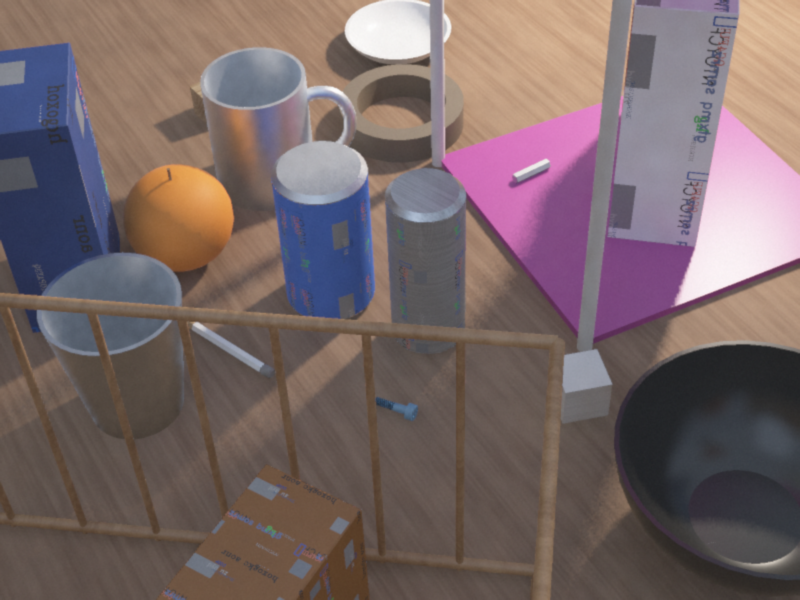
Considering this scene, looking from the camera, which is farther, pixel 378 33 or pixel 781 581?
pixel 378 33

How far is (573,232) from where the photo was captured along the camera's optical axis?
0.976 meters

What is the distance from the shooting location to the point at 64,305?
647mm

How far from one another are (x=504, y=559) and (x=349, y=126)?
0.387 metres

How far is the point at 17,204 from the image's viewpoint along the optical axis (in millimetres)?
842

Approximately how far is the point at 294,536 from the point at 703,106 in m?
0.437

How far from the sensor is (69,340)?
0.842 meters

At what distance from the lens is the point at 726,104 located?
1094 millimetres

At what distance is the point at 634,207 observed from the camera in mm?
945

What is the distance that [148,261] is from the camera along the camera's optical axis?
833mm

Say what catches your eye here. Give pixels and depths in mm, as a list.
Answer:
- can [426,253]: 826 mm
- box [671,117]: 880 mm

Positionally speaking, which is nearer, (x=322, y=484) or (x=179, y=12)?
(x=322, y=484)

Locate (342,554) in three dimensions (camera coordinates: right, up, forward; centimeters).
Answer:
(-2.9, -12.7, 63.1)

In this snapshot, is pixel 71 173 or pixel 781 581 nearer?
pixel 781 581

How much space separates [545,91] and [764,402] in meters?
0.402

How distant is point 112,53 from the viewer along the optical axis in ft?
3.862

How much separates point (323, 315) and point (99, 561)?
0.239m

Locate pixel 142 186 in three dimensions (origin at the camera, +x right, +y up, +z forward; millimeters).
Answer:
(-190, 84, 931)
